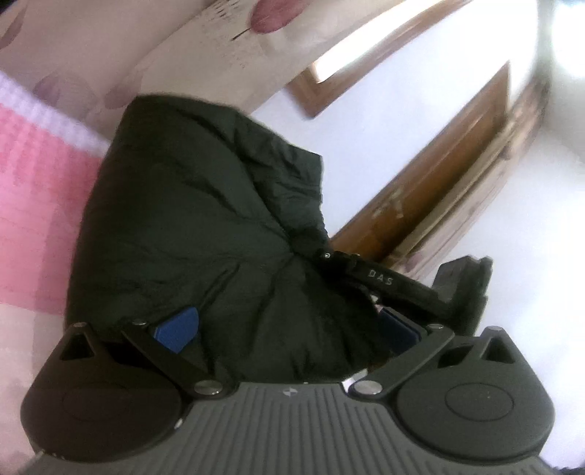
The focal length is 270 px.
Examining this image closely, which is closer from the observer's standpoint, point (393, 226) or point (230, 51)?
point (230, 51)

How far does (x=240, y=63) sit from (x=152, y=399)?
473mm

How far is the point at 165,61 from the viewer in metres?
0.326

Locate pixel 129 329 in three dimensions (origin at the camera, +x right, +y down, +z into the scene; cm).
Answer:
(-5.7, 3.2, 8.3)

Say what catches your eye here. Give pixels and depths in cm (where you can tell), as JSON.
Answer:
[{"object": "wood-framed window", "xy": [347, 62]}, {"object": "large black padded jacket", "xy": [205, 219]}, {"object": "wooden door", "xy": [439, 175], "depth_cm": 109.8}, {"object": "pink bed", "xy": [33, 205]}]

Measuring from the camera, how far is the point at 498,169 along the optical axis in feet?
3.689

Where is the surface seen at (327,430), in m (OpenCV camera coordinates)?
(0.008, 0.038, 0.045)

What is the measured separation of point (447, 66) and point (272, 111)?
65.7 centimetres

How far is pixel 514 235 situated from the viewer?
125.1 centimetres

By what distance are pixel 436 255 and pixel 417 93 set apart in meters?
0.929

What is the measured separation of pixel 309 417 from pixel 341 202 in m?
0.831

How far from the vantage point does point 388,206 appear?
1015 mm

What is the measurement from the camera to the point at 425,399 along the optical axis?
0.163ft

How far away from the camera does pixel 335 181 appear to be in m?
0.768

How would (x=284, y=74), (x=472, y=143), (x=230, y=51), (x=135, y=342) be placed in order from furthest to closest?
(x=472, y=143) > (x=284, y=74) > (x=230, y=51) > (x=135, y=342)

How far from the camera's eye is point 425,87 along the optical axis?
0.670 metres

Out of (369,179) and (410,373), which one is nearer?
(410,373)

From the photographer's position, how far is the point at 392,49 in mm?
516
